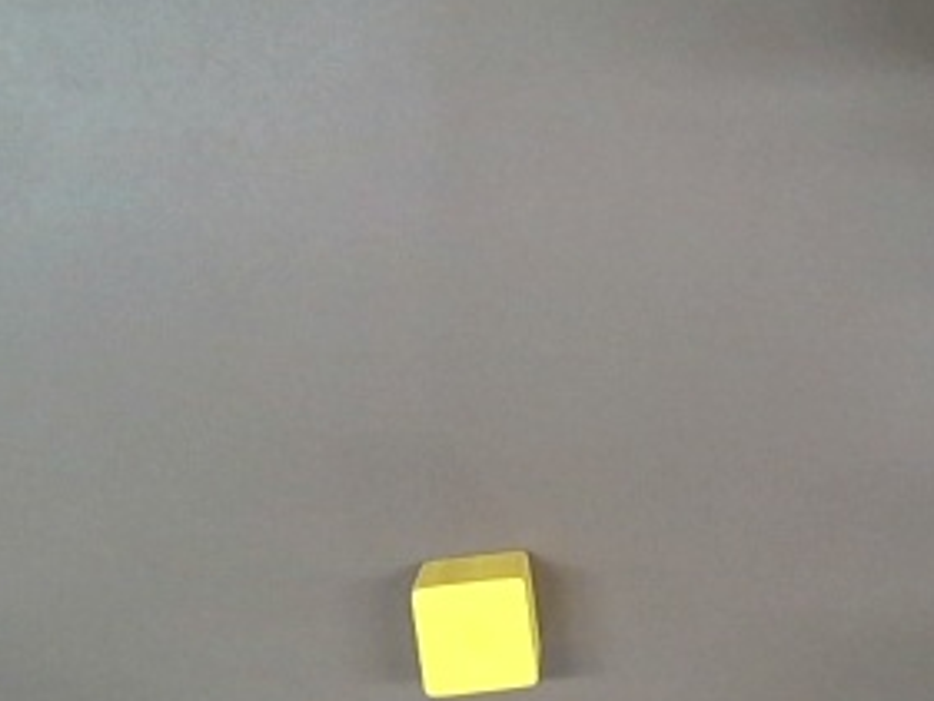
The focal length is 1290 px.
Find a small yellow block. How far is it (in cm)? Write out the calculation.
Position in the image: (473, 606)
Opposite edges: (469, 559), (483, 692)
Size in pixels = √((483 − 469)² + (692 − 559)²) = 134 px
Physical size ≈ 5.8 cm
Distance = focal length × physical size / size in pixels = 1290 × 5.8 / 134 = 55.8 cm
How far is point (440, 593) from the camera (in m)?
0.55
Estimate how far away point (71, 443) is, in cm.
59.9
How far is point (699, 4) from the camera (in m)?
0.57
